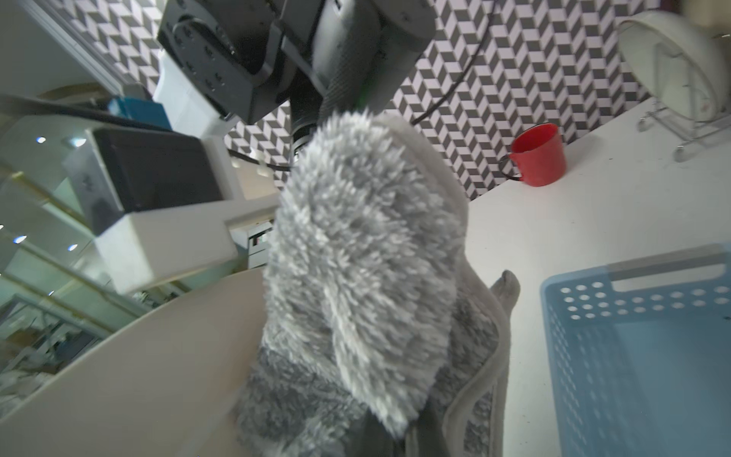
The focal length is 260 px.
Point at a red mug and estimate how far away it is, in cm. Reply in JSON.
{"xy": [537, 156], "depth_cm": 48.9}
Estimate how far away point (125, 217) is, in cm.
7.4
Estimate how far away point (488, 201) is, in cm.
59.4
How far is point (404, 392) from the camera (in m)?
0.06
